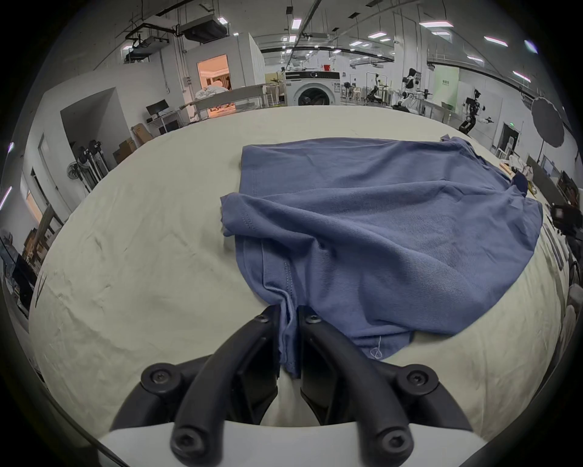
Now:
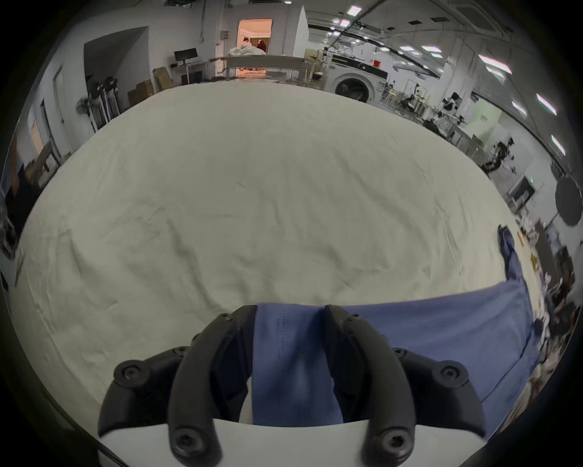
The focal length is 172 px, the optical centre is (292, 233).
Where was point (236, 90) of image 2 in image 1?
[208, 126]
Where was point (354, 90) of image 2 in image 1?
[316, 100]
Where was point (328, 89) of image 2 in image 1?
[290, 105]
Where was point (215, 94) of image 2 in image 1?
[192, 133]
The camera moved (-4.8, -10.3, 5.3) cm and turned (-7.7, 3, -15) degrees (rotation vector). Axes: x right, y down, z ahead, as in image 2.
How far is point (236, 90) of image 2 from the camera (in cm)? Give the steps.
Same point in image 1: (208, 126)
Lens distortion: too large to triangulate
Depth ~ 41.1 cm
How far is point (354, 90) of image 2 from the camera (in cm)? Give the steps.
Same point in image 1: (316, 100)
Lens distortion: too large to triangulate
Depth ~ 129.4 cm
